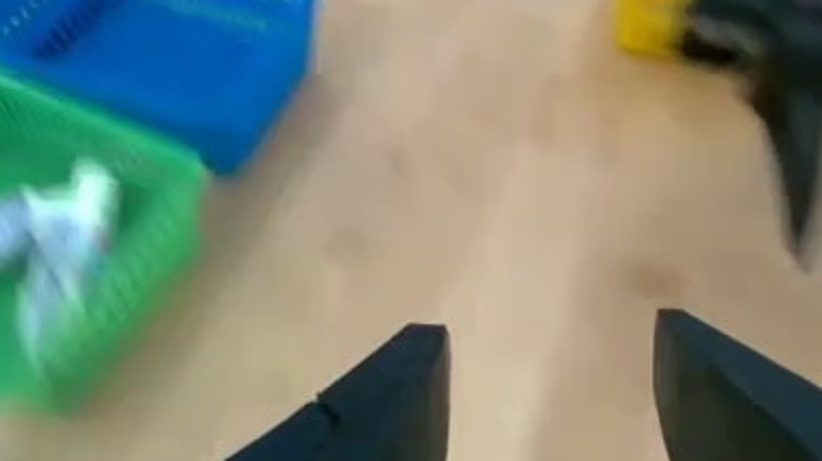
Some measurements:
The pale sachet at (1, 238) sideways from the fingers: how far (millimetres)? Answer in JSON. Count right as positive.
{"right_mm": -211}

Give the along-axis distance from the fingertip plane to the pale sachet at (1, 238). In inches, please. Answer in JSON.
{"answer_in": 7}

